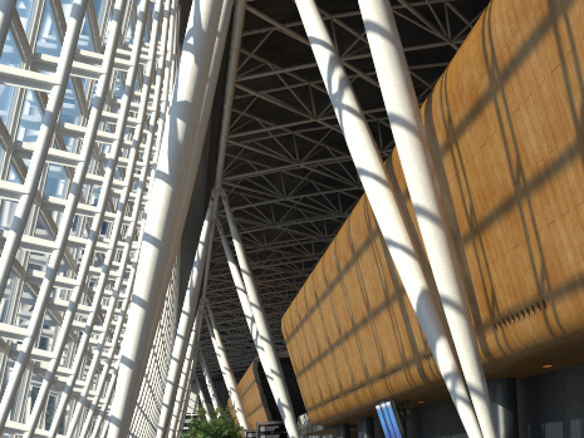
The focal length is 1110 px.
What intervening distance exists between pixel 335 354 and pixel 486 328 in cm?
1723

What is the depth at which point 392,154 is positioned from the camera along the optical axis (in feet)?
81.1

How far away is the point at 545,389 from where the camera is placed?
76.9 feet

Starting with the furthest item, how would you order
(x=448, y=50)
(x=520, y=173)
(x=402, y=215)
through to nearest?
(x=448, y=50), (x=402, y=215), (x=520, y=173)

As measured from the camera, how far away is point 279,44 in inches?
1708

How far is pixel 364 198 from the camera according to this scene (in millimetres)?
28144

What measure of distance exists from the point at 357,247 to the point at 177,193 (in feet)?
34.2

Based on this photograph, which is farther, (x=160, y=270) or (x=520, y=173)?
(x=160, y=270)

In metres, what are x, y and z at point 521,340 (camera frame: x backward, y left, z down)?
(-19.28, -3.92, 2.09)

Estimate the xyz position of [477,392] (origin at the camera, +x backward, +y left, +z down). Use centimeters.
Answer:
(-2095, -349, 325)

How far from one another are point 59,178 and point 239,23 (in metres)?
17.3

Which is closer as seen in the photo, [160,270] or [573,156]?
[573,156]

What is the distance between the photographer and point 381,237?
2710 centimetres

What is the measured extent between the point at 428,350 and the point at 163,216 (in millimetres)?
8091

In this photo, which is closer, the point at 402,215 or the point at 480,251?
the point at 480,251

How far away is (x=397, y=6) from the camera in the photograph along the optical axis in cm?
4116

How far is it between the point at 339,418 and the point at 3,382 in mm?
28167

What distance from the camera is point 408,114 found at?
68.0 feet

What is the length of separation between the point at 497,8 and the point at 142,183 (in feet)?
26.4

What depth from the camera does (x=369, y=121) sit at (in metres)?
54.1

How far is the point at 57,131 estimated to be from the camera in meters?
16.6

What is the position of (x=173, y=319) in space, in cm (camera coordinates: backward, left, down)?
(-5658, 601, 507)

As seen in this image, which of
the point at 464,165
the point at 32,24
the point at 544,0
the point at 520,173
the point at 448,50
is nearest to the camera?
the point at 32,24
